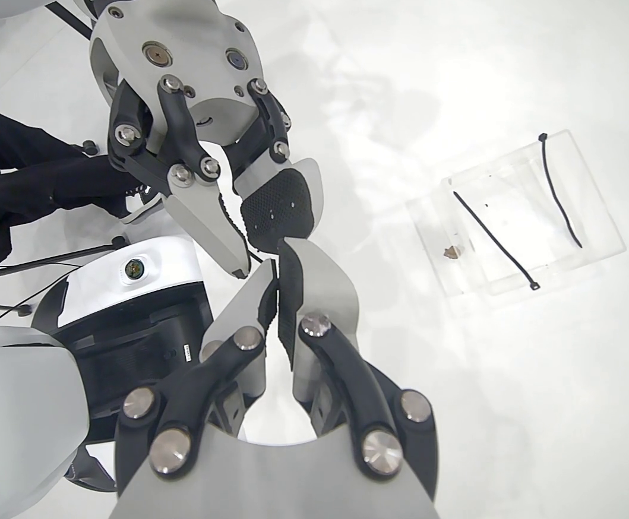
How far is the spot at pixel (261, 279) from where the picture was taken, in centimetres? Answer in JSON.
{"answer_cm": 11}
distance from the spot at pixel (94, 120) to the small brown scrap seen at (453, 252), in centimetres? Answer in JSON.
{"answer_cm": 149}
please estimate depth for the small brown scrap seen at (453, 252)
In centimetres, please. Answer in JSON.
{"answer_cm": 26}
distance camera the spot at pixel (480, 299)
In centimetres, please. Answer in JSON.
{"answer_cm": 25}
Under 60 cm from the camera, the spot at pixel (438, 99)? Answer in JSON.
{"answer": true}
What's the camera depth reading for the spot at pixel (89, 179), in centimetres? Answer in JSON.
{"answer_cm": 76}
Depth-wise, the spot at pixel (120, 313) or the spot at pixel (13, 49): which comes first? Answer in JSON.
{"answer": "spot at pixel (120, 313)"}
